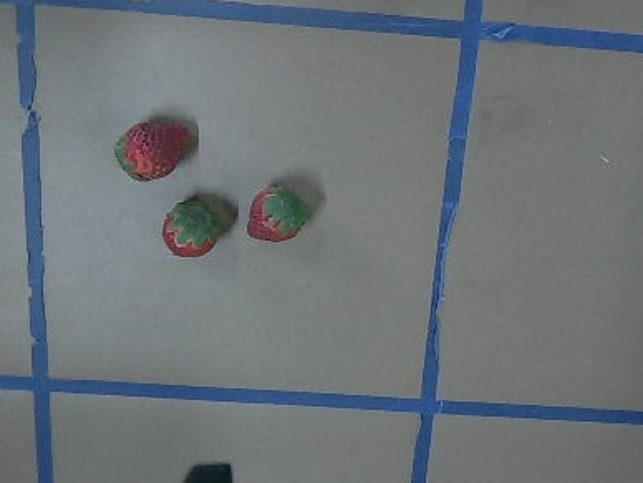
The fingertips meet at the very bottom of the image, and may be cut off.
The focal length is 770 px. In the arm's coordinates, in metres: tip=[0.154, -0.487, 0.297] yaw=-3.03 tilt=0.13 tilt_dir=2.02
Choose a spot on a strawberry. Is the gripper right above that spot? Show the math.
Strawberry: pixel (149, 148)
Going straight down, the gripper lands at: (408, 186)
Error right in the picture ≈ -0.138 m
Error up in the picture ≈ 0.032 m
Picture right, in the arm's axes = (cos(yaw), sin(yaw)) = (cos(-3.03), sin(-3.03)) = (-0.994, -0.111)
Picture up, in the arm's axes = (-sin(yaw), cos(yaw)) = (0.111, -0.994)
Move = error right · picture right + error up · picture up = -0.138 · (-0.994, -0.111) + 0.032 · (0.111, -0.994) = (0.141, -0.016) m
Target = tip + move = (0.154, -0.487) + (0.141, -0.016) = (0.295, -0.503) m
Distance to move = √(0.141² + (-0.016)²) = 0.142 m
Lined up (within 0.02 m)? 0.142 ≥ 0.02, so no
